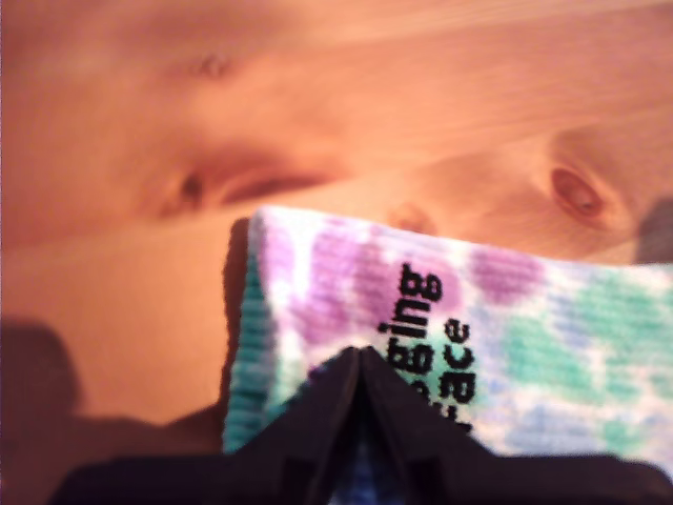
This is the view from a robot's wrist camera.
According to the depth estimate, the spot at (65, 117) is 126 mm from the camera.
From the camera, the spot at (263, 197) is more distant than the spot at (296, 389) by 21 mm.
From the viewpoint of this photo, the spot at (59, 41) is 129 mm away.
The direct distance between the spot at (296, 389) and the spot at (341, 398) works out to 18 mm.
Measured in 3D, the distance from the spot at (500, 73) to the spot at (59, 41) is 137 mm.
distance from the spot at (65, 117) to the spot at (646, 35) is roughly 213 mm
